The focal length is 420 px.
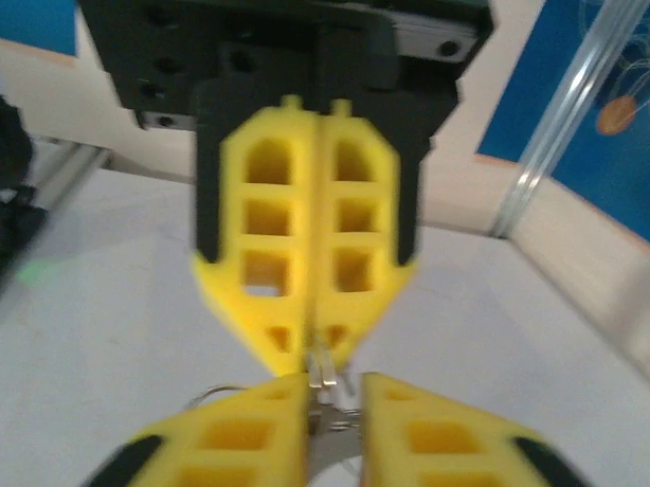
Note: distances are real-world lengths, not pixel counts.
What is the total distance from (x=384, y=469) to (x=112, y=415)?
0.29 metres

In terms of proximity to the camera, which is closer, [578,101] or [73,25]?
[73,25]

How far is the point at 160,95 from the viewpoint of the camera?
4.60 inches

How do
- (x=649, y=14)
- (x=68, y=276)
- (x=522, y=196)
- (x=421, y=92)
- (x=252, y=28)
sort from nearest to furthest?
(x=252, y=28), (x=421, y=92), (x=68, y=276), (x=649, y=14), (x=522, y=196)

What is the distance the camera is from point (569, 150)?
72.4 centimetres

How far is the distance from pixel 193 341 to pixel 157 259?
0.12 metres

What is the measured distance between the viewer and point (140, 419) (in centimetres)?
29.3

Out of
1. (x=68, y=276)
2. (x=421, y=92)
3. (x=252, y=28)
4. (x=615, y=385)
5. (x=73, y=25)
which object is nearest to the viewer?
(x=252, y=28)

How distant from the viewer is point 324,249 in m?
0.09

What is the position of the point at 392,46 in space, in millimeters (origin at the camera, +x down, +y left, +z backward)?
(-45, -15, -95)

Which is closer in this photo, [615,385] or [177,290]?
[177,290]

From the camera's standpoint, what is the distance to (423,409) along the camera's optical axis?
0.07m

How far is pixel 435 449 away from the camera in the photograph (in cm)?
7.3

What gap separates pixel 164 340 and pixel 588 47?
0.76 m

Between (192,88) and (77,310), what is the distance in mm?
321

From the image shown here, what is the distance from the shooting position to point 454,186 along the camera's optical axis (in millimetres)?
784

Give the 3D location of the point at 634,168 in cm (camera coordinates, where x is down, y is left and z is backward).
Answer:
(-11.0, -45.7, -60.4)

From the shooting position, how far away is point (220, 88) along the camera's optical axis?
86 millimetres

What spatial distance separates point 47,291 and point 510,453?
1.355ft

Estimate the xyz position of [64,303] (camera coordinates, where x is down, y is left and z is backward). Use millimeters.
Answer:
(52, 229, -363)

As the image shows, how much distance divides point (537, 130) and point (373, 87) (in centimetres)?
76.8

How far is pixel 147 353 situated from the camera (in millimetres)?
343

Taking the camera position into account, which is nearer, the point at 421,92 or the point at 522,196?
the point at 421,92
